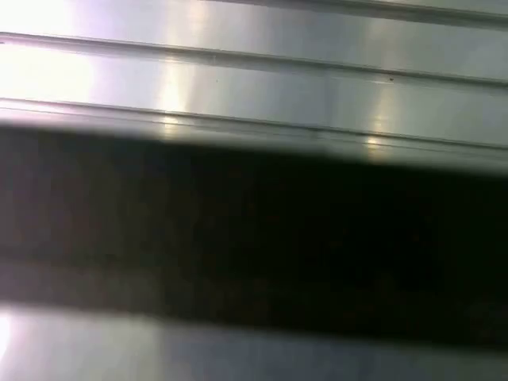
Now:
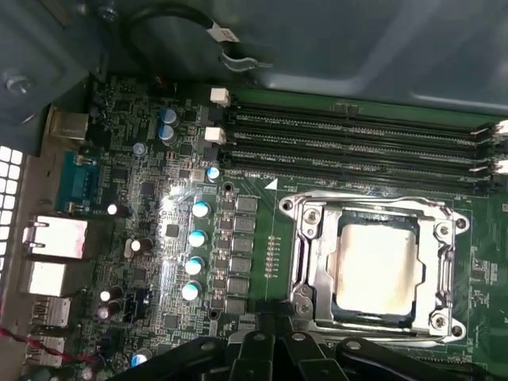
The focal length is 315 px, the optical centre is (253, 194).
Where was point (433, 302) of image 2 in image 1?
out of view
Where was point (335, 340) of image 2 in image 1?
out of view
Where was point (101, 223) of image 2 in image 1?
out of view
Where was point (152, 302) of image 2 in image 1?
out of view
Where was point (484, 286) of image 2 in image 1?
out of view
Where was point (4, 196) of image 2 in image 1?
out of view
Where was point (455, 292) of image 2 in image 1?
out of view
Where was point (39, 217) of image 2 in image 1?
out of view
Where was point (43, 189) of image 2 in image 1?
out of view
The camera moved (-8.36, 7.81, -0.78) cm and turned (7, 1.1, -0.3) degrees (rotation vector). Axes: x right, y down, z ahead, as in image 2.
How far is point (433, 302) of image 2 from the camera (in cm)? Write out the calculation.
Same point in image 1: out of view, so can't triangulate
Depth by eye ≈ 16.1 cm
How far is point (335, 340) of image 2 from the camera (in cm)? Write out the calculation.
Same point in image 1: out of view, so can't triangulate
Depth by eye ≈ 15.9 cm
